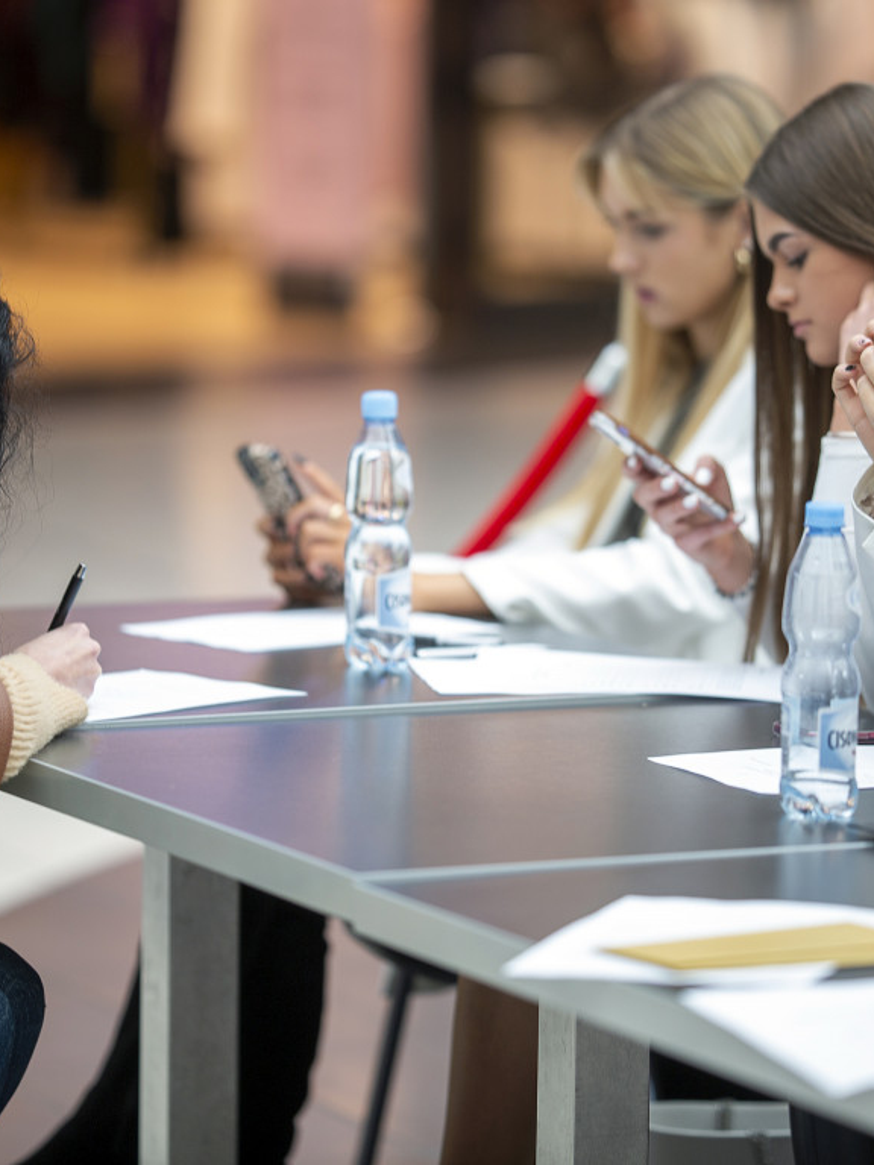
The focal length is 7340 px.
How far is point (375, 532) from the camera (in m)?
6.92
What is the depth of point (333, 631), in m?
7.08
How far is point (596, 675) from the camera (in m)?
6.80
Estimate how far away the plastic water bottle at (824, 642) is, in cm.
623.2
